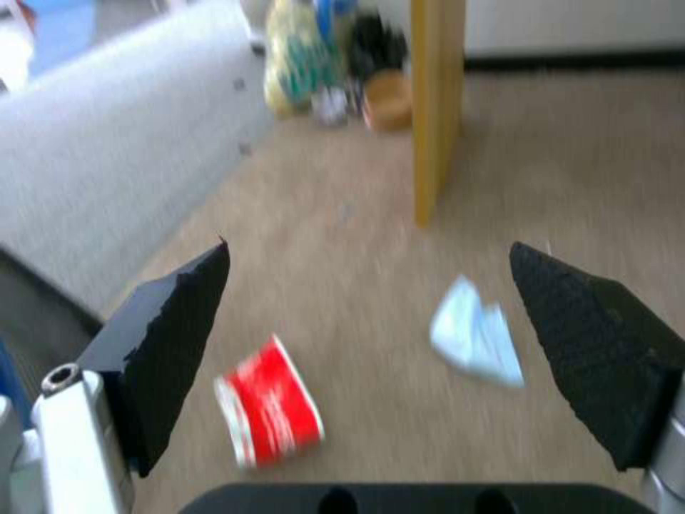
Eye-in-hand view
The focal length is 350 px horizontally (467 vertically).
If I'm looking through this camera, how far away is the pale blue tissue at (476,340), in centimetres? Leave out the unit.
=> 47.6
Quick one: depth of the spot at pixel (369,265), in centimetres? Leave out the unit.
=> 66.4
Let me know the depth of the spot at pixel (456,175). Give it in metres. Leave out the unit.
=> 0.798
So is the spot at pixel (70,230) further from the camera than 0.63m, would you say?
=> yes
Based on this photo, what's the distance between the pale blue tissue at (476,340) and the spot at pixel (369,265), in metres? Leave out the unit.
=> 0.242
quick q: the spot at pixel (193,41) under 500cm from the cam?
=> yes
